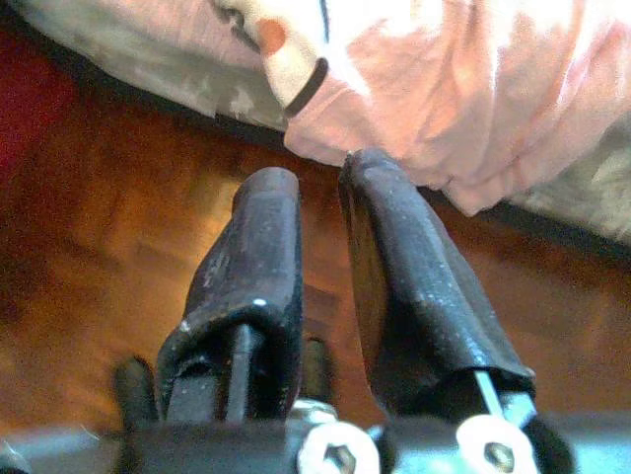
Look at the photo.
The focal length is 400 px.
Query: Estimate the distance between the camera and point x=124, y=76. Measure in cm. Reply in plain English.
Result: The photo places point x=124, y=76 at a depth of 51.1 cm.
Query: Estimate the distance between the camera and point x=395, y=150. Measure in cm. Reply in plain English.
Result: The photo places point x=395, y=150 at a depth of 34.6 cm.
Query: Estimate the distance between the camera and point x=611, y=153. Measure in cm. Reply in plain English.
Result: The photo places point x=611, y=153 at a depth of 35.5 cm.
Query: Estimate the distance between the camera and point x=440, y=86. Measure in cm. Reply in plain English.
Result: The photo places point x=440, y=86 at a depth of 31.5 cm.
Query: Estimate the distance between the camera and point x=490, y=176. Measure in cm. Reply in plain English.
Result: The photo places point x=490, y=176 at a depth of 38.5 cm.
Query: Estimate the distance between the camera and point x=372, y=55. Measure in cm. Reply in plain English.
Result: The photo places point x=372, y=55 at a depth of 31.0 cm.
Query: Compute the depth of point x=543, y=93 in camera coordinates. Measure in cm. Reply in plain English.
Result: From the lens, point x=543, y=93 is about 30.3 cm away.
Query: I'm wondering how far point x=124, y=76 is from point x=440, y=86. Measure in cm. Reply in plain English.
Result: Measured point to point, point x=440, y=86 and point x=124, y=76 are 40.7 cm apart.
